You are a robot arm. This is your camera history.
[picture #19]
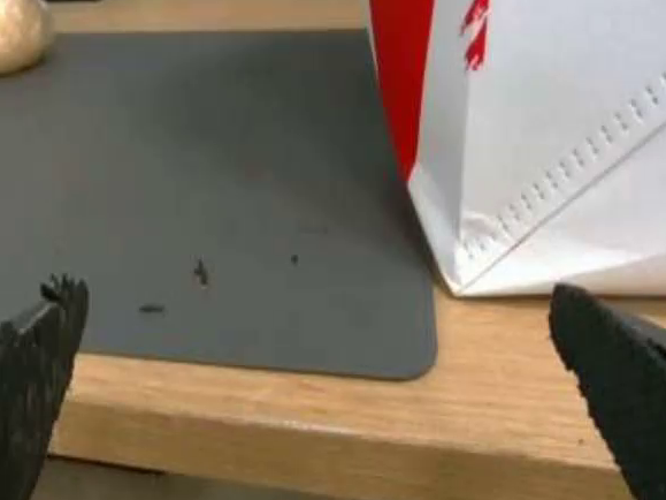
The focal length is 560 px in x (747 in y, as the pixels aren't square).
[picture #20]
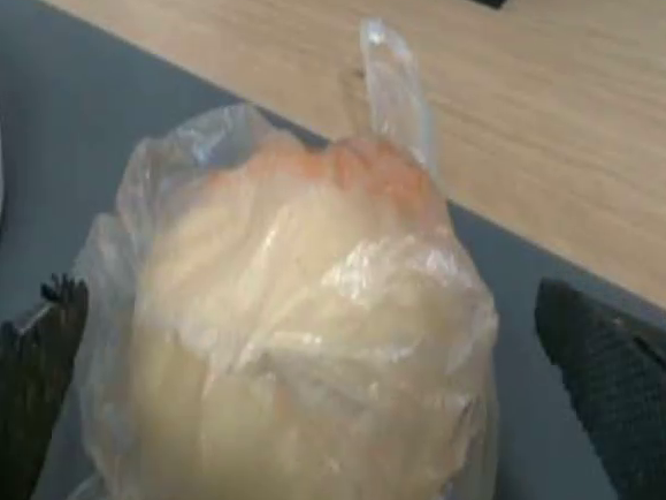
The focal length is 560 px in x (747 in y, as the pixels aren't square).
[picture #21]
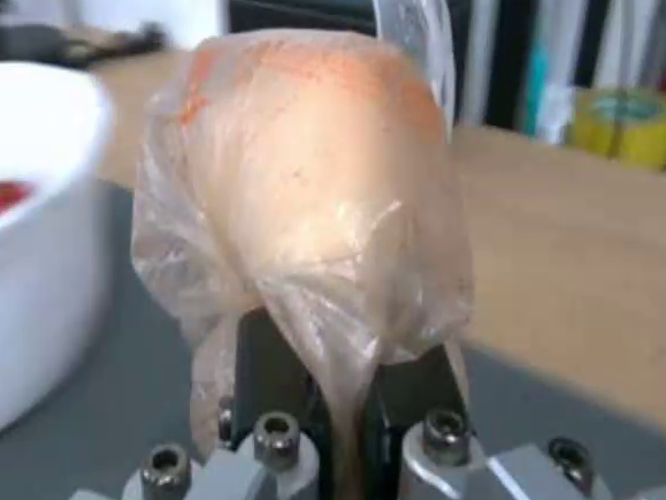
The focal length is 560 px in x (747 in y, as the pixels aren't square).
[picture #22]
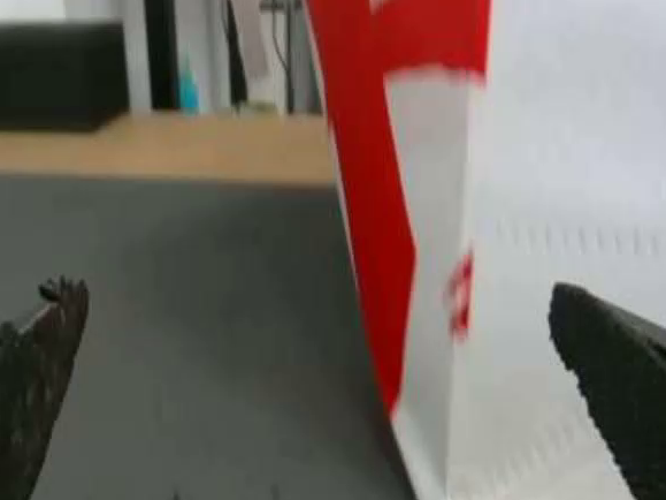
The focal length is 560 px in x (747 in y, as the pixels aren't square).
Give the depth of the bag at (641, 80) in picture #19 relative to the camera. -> 21.9 cm
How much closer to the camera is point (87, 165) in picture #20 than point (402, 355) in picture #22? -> 3.7 cm
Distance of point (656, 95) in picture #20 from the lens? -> 24.5 cm
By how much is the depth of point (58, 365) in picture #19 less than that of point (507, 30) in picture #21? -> 57.4 cm
